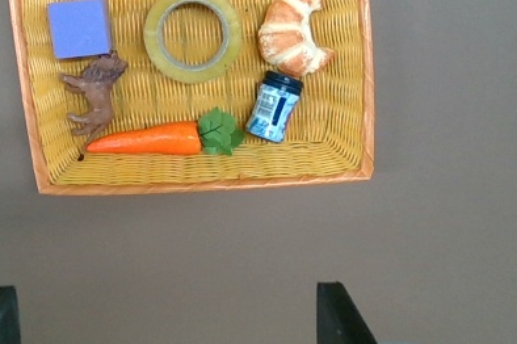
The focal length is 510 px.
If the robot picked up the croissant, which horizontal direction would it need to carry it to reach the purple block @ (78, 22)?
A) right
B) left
B)
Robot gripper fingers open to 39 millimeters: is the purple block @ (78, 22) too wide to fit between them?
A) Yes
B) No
A)
